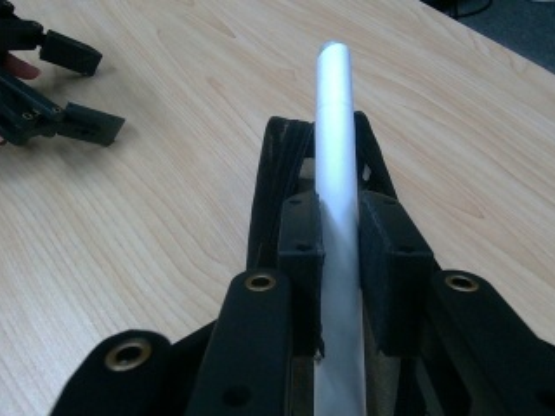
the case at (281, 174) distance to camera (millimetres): 188
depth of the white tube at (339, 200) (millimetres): 107
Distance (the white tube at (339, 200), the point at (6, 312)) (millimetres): 218
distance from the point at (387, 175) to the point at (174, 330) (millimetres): 145
